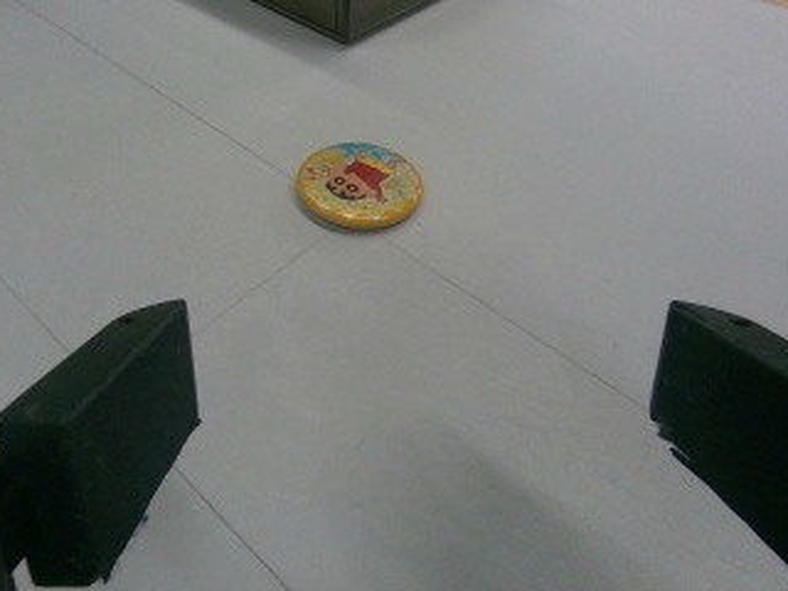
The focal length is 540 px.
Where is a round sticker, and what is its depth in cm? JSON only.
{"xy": [360, 190], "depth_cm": 18.2}
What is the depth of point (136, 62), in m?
0.23
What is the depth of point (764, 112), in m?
0.24
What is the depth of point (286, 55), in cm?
24.4
